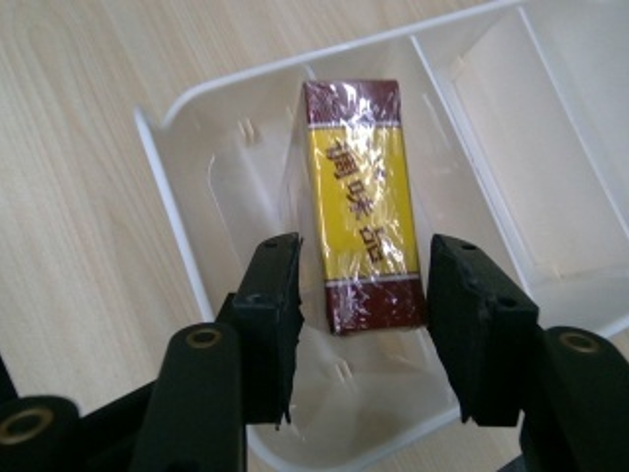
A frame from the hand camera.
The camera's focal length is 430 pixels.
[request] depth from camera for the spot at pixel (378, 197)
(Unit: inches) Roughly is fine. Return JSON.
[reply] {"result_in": 3}
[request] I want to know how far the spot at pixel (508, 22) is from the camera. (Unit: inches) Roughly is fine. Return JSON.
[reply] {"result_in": 8}
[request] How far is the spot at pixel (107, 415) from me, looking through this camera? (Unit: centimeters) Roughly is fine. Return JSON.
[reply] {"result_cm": 6}
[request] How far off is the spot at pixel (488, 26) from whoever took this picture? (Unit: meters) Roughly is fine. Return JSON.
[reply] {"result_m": 0.21}
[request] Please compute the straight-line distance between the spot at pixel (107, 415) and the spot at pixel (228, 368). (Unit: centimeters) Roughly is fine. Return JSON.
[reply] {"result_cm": 2}
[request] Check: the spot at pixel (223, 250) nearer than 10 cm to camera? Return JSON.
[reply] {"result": false}
